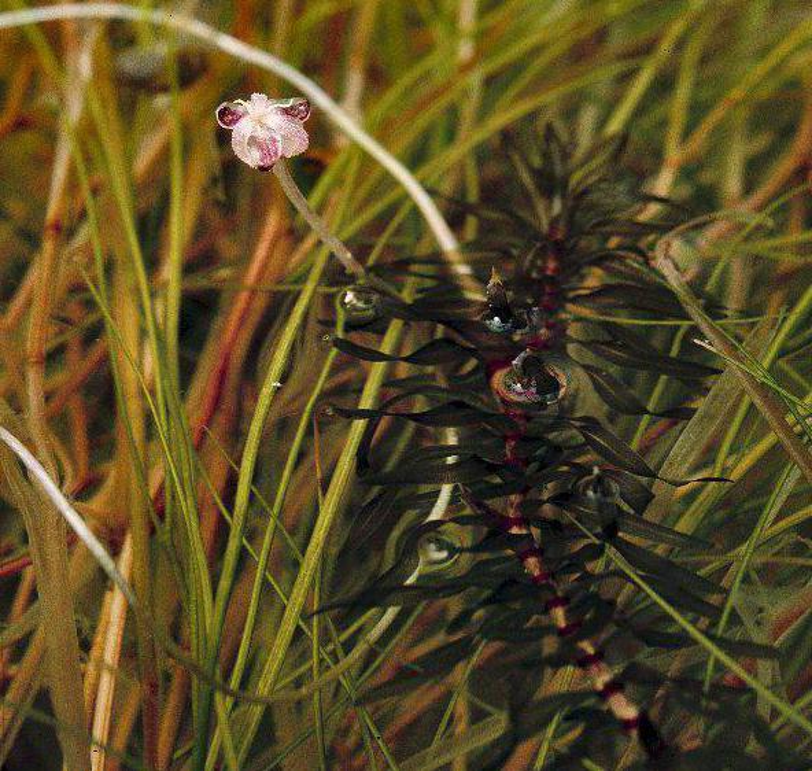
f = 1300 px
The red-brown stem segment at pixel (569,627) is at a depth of 13.5 centimetres.
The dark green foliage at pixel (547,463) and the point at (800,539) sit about 3.3 centimetres from each other.
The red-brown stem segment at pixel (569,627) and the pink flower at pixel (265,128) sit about 6.3 centimetres from each other.
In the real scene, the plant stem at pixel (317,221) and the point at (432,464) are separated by 3.3 centimetres, point to point.
